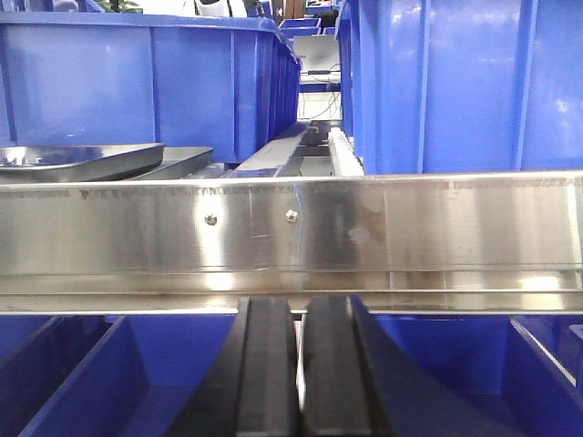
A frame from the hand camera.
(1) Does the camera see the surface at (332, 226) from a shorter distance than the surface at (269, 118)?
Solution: yes
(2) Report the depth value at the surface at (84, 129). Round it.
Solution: around 58 cm
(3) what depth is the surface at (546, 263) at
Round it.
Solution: around 30 cm
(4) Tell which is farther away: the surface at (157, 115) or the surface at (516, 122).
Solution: the surface at (157, 115)
